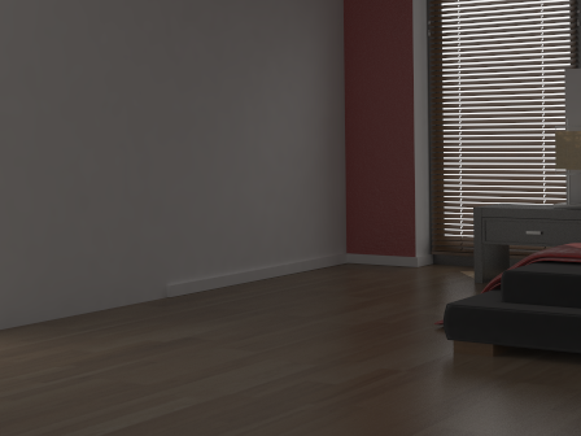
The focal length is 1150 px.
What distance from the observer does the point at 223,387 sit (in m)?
3.88

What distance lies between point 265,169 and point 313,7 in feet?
3.79

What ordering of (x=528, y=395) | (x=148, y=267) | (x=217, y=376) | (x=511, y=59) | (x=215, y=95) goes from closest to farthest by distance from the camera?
(x=528, y=395) → (x=217, y=376) → (x=148, y=267) → (x=215, y=95) → (x=511, y=59)

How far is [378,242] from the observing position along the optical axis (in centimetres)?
750

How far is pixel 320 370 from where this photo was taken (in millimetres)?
4152

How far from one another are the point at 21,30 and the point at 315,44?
2573 millimetres

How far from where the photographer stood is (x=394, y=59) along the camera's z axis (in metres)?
7.34

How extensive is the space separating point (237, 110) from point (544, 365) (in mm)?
2818

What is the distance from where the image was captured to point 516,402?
144 inches

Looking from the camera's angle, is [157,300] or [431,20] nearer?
[157,300]

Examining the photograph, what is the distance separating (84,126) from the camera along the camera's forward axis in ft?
17.9

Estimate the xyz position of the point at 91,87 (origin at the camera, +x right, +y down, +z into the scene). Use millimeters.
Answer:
(-959, -627, 5471)

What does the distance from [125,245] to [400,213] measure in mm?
2265

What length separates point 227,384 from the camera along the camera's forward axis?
12.9ft

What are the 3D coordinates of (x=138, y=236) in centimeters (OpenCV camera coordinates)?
(-77, 9, 581)

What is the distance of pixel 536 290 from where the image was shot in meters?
4.43

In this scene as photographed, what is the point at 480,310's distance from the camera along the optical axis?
4399mm

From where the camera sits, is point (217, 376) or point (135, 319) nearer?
point (217, 376)

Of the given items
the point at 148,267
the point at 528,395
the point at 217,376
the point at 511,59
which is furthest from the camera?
the point at 511,59

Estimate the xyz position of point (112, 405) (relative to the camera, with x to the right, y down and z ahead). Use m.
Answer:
(-0.56, 0.58, 3.62)

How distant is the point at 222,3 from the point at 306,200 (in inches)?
56.9

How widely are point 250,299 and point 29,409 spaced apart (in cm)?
247

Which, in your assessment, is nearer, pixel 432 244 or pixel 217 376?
pixel 217 376
